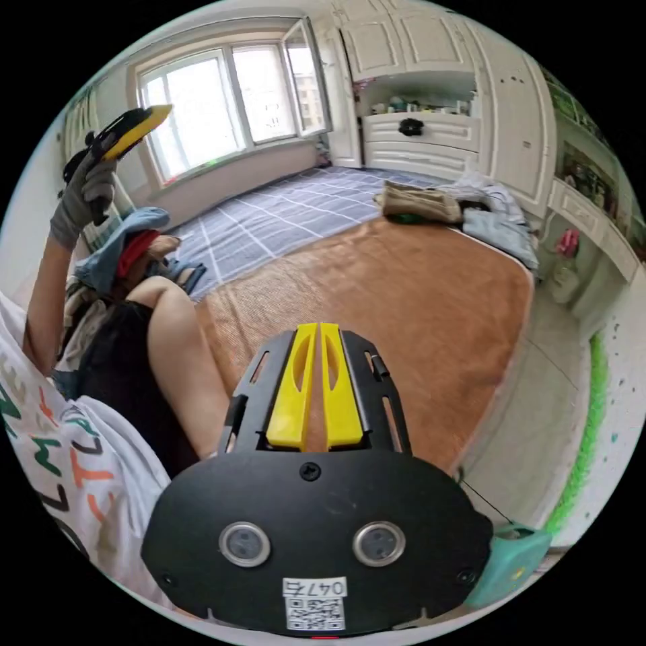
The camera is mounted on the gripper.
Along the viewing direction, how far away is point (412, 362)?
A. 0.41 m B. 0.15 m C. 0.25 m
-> C
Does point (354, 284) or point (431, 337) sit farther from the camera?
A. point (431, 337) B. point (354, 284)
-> B
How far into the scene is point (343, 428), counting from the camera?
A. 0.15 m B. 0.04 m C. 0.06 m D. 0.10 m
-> C
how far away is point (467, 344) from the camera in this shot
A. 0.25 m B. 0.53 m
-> A
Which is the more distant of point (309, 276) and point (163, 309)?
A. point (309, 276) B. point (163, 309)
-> A
